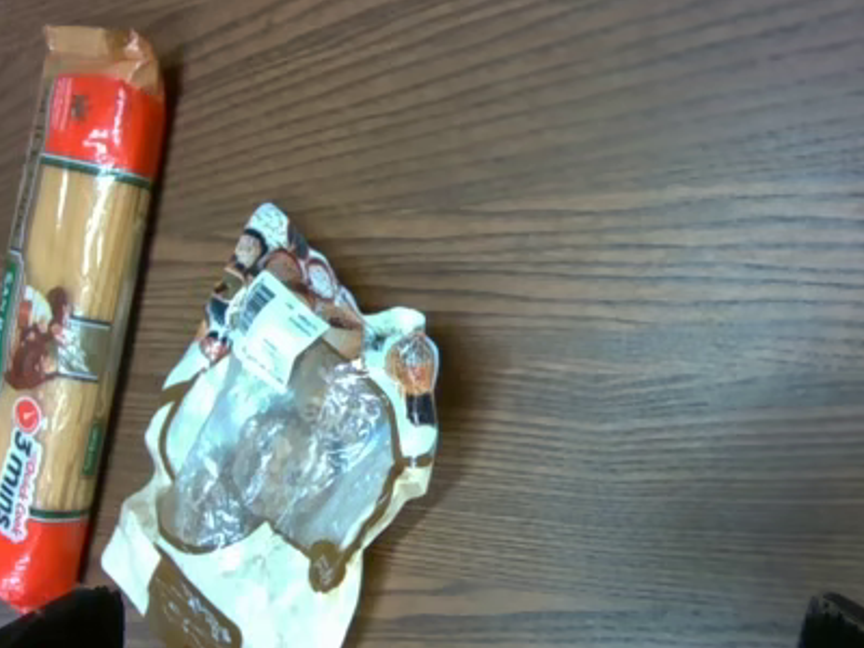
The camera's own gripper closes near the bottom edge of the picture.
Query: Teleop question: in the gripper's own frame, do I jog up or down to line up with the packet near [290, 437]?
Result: down
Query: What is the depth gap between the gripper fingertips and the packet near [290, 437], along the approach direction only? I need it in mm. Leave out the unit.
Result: 191
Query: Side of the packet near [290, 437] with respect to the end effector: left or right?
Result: left
